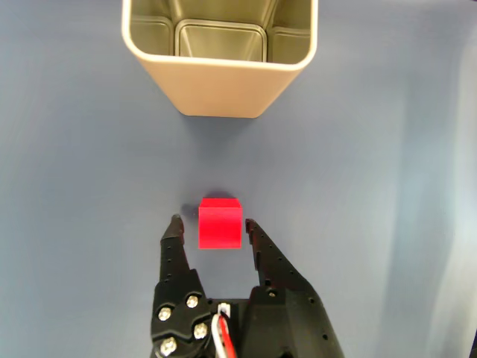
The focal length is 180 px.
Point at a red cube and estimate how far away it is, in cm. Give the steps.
Location: (219, 214)
Edge pixels: (199, 223), (241, 223)
Size in pixels = 241 - 199 = 42 px
Actual size ≈ 3.2 cm
Distance from the camera = focal length × actual size / size in pixels = 180 × 3.2 / 42 = 13.7 cm
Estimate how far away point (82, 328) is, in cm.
16.7
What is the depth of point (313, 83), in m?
0.19
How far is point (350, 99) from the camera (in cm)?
19.5
